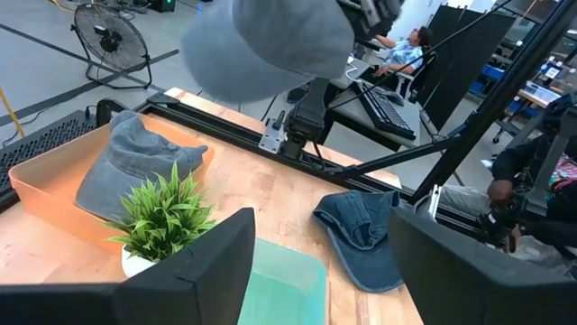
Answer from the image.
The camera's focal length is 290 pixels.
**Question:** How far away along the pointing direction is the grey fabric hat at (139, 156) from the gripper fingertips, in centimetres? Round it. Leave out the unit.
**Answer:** 33

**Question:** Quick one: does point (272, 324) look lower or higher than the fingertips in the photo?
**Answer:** lower

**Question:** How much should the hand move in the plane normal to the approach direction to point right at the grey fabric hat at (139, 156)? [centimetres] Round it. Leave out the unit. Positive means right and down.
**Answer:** -25, 9

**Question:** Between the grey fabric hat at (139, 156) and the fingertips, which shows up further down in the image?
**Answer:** the fingertips

